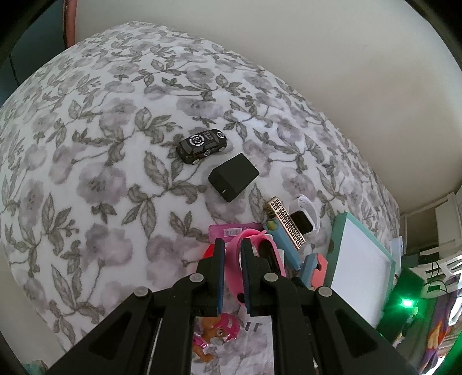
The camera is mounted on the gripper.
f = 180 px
Locate the black toy car in 3D relative to the camera. Output x, y, z in inches, where the axes are x right, y down, z forward.
[-1.8, -2.4, 8.1]
If the camera's axes are x right, y down, z forward, what are the coordinates of the black cube charger relative to the camera, in inches?
[0.1, -1.0, 8.2]
